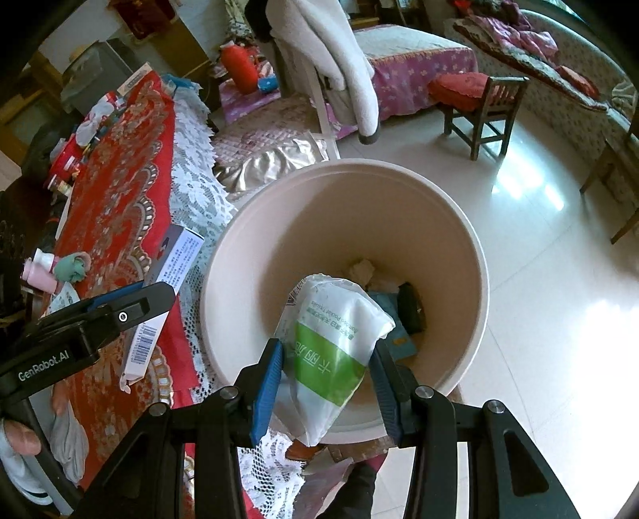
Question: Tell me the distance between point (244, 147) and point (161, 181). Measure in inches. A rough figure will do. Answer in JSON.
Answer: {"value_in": 19}

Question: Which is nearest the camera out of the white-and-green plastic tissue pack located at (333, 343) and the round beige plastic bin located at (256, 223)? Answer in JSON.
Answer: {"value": "white-and-green plastic tissue pack"}

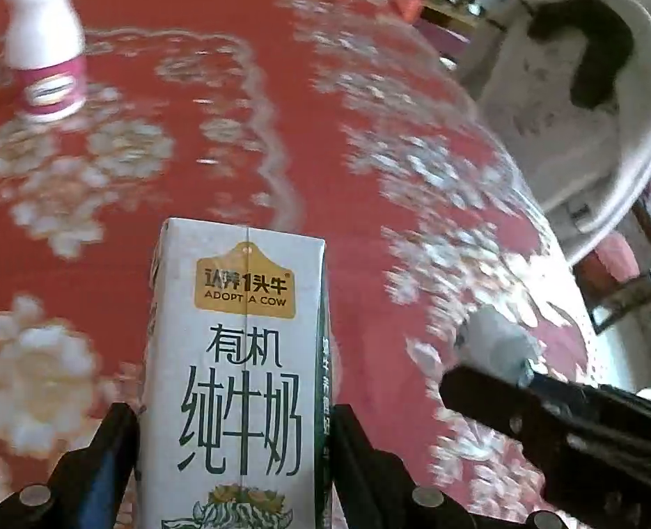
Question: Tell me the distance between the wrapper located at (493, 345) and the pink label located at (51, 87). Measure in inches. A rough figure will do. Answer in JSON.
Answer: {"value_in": 11}

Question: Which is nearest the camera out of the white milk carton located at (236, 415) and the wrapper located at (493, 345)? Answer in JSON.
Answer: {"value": "white milk carton"}

